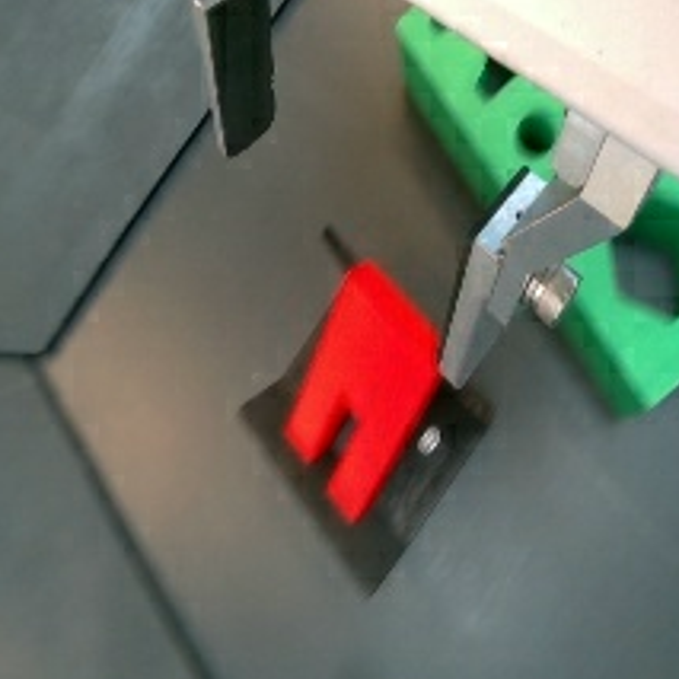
- From where this photo was taken, how far away is pixel (345, 234)?
- 0.364m
- Say the depth of pixel (109, 266).
- 0.412m
- Depth of pixel (333, 218) from the viewer?
- 0.368m
- What's the depth to pixel (482, 275)?
- 0.124m
- If I'm looking through this camera, how far away is pixel (52, 125)?
- 0.372m
- How far is pixel (333, 218) located from pixel (345, 234)?
- 0.014m
